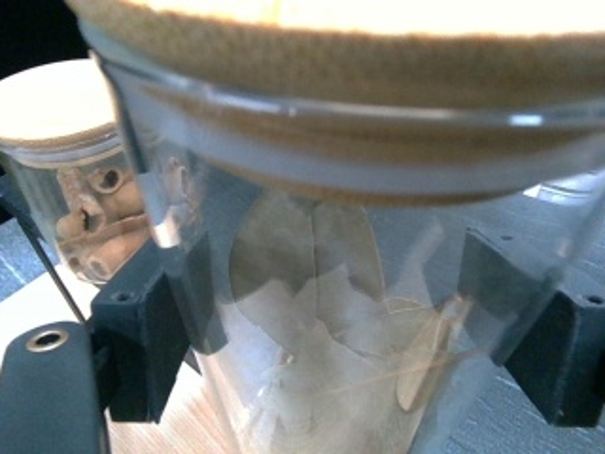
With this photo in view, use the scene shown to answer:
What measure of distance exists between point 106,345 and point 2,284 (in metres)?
1.474

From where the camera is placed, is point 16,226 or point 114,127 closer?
point 114,127

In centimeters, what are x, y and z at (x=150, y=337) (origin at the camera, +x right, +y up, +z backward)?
(-2.7, -2.0, -7.4)

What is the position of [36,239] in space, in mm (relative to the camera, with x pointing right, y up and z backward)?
(-177, -8, -270)

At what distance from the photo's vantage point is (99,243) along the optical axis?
0.616ft

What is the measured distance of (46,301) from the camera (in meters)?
0.453

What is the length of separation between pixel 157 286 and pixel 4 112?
0.412ft

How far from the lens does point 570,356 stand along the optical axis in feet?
0.240

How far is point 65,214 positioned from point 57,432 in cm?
14.6

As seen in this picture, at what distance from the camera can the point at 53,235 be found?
0.181 metres

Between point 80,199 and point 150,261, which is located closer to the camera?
point 150,261

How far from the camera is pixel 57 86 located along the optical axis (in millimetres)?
169

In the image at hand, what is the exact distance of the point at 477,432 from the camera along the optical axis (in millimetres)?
153

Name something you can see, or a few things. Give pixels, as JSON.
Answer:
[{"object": "clear jar", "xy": [350, 313]}]

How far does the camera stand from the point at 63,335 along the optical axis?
0.066 m

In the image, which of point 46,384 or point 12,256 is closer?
point 46,384

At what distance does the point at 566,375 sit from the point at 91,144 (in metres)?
0.160

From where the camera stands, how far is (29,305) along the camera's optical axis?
1.471 feet
